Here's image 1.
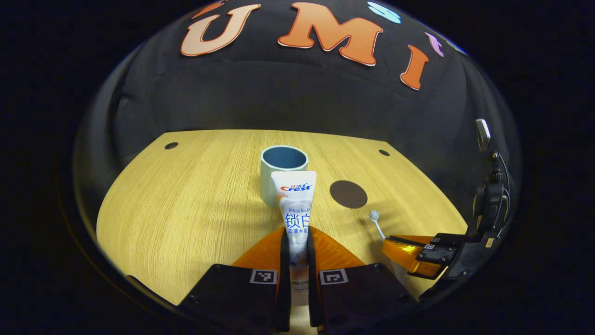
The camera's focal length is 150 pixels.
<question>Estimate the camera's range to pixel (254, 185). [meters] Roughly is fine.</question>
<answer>About 0.34 m.</answer>
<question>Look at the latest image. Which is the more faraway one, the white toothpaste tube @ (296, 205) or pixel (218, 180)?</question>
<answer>Pixel (218, 180).</answer>
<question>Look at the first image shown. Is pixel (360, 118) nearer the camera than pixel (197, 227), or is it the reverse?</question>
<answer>Pixel (197, 227).</answer>
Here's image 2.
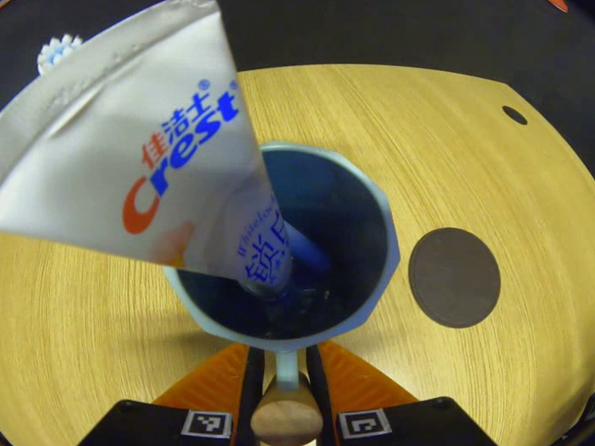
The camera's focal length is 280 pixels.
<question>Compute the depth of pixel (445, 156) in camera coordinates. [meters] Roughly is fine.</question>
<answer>About 0.32 m.</answer>
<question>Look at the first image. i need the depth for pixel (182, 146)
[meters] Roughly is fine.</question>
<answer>About 0.42 m.</answer>
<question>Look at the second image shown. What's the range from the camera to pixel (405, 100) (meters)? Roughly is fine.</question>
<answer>About 0.37 m.</answer>
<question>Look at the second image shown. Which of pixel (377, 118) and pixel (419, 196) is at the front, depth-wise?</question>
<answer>Pixel (419, 196).</answer>
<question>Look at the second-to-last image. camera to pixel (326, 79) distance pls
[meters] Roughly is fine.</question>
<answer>About 0.44 m.</answer>
